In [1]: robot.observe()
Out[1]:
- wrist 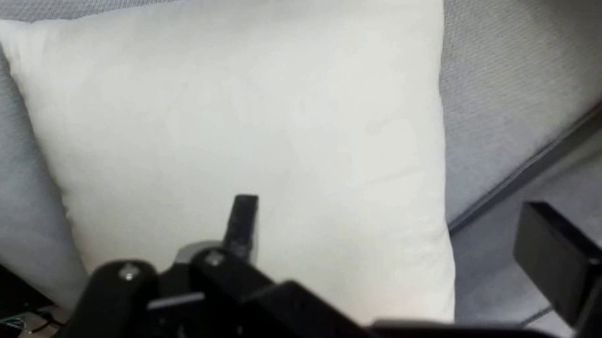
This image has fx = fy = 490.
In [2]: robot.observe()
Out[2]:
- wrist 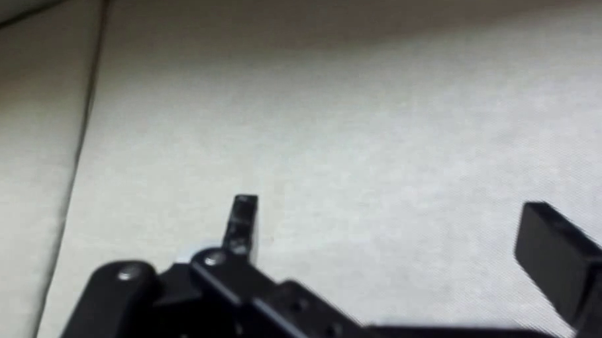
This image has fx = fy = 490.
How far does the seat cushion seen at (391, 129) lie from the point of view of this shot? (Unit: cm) approximately 36.6 cm
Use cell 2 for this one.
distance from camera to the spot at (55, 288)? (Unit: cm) approximately 49.5 cm
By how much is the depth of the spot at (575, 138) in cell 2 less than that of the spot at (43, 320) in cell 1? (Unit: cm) 55.6 cm
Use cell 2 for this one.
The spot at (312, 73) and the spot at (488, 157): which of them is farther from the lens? the spot at (312, 73)
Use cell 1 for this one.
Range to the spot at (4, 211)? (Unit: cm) approximately 42.0 cm
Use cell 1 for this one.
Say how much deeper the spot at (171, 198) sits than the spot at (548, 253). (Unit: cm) approximately 12.2 cm
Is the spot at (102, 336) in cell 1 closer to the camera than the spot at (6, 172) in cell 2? yep
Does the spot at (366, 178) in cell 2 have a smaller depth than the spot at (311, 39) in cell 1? nope
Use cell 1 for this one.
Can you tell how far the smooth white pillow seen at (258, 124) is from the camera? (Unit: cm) approximately 26.3 cm
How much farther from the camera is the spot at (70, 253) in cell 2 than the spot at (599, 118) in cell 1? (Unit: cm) 8.9 cm
